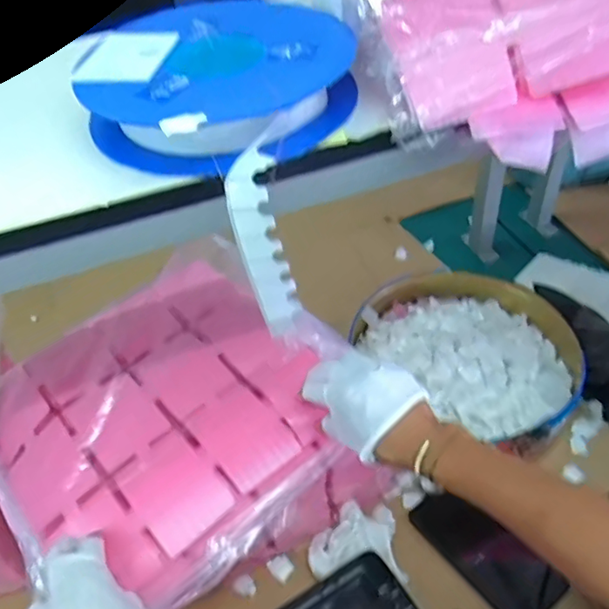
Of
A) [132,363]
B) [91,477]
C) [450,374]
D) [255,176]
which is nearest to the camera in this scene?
[255,176]

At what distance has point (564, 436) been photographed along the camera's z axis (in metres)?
0.737

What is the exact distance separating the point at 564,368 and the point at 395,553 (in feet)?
1.145

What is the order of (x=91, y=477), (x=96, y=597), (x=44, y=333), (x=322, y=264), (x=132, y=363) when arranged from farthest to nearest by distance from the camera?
(x=322, y=264) → (x=44, y=333) → (x=132, y=363) → (x=91, y=477) → (x=96, y=597)

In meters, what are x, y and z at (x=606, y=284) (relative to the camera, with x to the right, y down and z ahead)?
(0.475, -0.031, 0.923)

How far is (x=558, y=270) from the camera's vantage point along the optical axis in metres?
0.975

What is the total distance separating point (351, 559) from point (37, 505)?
1.074 ft

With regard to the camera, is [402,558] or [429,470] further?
[402,558]

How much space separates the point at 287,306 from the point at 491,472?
0.660 feet

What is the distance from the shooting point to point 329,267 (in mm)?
1066

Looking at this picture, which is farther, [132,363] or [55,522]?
[132,363]

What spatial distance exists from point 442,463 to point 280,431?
0.166m

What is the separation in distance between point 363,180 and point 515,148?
0.109 metres

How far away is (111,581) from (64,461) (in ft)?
0.505

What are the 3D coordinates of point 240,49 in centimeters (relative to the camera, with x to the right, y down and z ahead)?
(-4.9, -19.3, 44.6)

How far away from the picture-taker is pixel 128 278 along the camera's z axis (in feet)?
3.239

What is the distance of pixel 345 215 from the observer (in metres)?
0.994

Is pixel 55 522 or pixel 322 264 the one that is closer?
pixel 55 522

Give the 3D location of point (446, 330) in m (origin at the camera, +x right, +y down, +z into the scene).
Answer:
(0.203, 0.038, 0.840)

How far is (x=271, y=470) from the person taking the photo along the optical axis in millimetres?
549

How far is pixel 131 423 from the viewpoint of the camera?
1.923 ft

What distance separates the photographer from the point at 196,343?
0.648 metres

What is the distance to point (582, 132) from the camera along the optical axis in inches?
16.66
